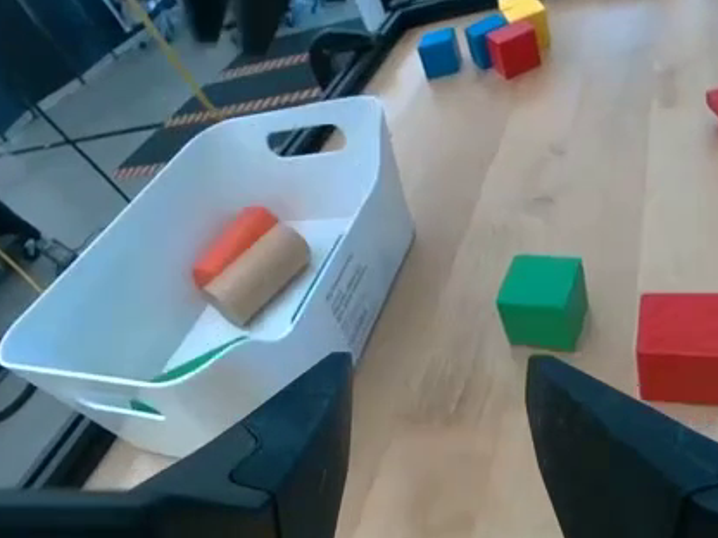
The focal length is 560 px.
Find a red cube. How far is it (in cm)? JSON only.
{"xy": [682, 318], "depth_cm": 20.0}
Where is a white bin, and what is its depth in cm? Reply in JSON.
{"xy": [121, 323], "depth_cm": 30.4}
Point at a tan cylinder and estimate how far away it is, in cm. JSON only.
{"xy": [271, 262], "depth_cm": 32.6}
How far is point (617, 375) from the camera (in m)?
0.228
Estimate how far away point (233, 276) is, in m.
0.315
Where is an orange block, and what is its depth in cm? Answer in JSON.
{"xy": [256, 219], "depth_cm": 35.5}
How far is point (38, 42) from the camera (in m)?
4.399
